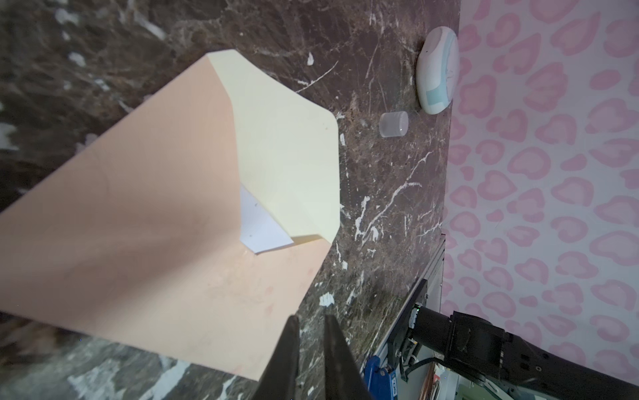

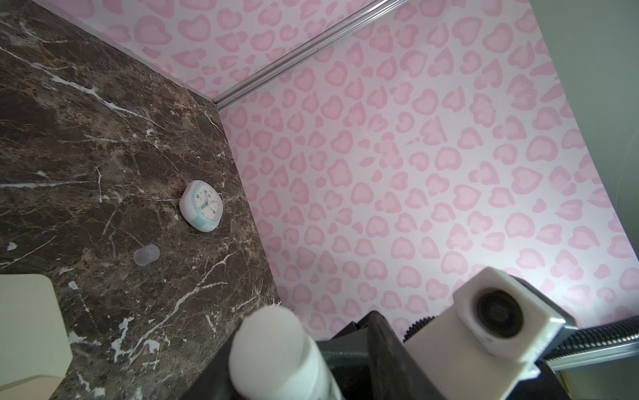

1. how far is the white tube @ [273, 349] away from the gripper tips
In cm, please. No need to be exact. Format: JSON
{"value_cm": 3}
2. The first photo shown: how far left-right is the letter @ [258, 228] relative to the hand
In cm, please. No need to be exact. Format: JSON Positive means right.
{"right_cm": -3}
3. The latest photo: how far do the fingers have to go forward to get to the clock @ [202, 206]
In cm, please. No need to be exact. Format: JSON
{"value_cm": 36}
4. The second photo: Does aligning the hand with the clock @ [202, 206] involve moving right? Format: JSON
{"value": false}
